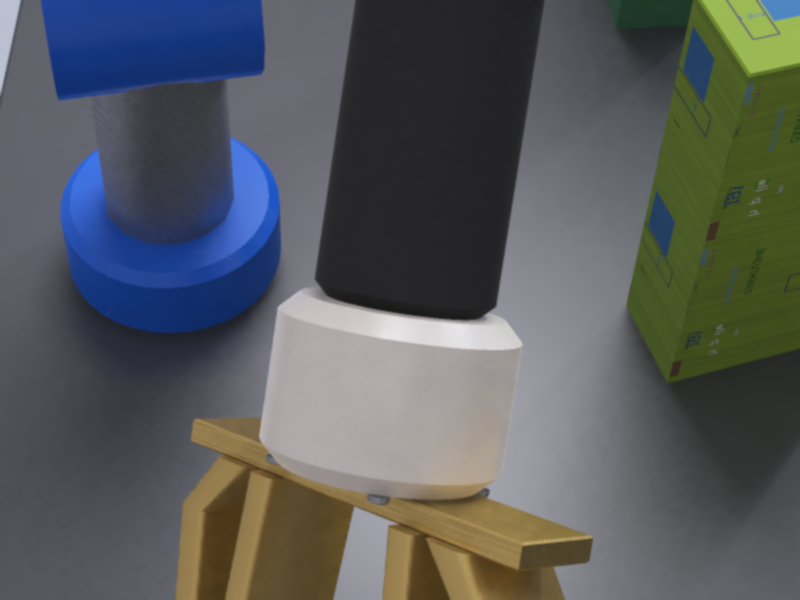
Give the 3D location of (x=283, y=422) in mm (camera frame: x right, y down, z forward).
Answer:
(-25, 26, 365)

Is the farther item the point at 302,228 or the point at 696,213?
the point at 302,228

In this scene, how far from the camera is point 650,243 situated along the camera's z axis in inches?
24.55

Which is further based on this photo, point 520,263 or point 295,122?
point 295,122

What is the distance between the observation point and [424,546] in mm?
357

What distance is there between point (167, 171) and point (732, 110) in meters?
0.199

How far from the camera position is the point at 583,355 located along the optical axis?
64.8 centimetres

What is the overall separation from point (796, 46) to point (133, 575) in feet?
0.926

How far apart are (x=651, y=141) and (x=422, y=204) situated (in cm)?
38.2

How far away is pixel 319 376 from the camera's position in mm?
357

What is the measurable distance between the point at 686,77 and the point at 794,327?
0.420 ft

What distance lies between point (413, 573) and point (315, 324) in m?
0.056

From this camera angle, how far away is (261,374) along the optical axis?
0.637 meters

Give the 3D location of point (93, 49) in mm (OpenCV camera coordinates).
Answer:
(-98, -80, 540)

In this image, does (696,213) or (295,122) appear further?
(295,122)

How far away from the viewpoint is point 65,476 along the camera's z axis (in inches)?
23.87

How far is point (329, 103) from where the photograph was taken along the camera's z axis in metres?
0.729

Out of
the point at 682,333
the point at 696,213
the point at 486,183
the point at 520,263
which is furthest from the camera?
the point at 520,263

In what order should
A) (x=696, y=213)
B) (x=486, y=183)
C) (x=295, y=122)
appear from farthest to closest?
(x=295, y=122), (x=696, y=213), (x=486, y=183)

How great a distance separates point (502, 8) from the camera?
0.354 m

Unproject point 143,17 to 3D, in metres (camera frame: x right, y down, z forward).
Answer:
(-0.082, -0.090, 0.537)

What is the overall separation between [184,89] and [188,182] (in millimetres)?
46

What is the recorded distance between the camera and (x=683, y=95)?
56.5 centimetres
